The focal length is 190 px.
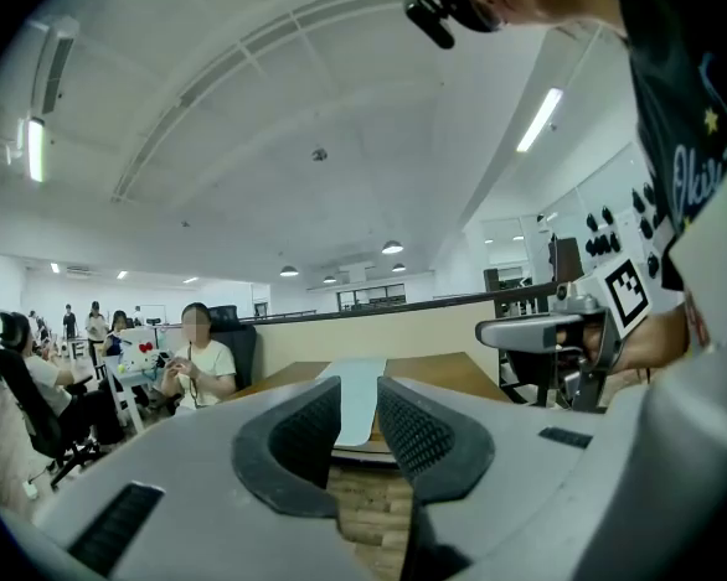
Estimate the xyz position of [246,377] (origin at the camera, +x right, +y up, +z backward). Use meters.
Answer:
(-0.697, -0.523, -0.946)

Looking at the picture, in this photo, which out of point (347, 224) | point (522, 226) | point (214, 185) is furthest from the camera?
point (347, 224)

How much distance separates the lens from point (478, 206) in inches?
89.30

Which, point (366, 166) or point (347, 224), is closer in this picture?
point (366, 166)

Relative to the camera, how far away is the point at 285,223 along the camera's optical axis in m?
4.156

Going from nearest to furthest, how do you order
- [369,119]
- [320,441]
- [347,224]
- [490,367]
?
1. [320,441]
2. [490,367]
3. [369,119]
4. [347,224]

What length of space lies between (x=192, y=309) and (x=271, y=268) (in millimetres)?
5065

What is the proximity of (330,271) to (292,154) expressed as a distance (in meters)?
3.943

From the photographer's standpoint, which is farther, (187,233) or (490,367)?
(187,233)

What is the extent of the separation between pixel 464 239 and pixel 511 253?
98.8 cm

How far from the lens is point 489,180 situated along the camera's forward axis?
1.651 meters

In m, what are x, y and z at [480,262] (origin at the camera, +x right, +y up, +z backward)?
(2.062, 0.498, -2.969)

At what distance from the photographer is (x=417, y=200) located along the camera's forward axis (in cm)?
380.4

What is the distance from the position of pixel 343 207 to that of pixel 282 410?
4279 millimetres

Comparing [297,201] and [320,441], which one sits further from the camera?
[297,201]

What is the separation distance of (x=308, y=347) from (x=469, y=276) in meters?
3.254

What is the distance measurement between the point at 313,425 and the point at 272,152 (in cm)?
331.1

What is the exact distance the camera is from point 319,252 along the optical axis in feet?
18.303

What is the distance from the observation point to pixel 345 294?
236.94 inches

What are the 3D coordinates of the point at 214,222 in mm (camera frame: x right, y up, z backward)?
(-3321, 1521, -3337)

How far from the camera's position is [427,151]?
2568 millimetres

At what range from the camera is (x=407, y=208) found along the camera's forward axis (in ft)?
13.488

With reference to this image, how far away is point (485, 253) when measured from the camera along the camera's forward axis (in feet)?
9.733
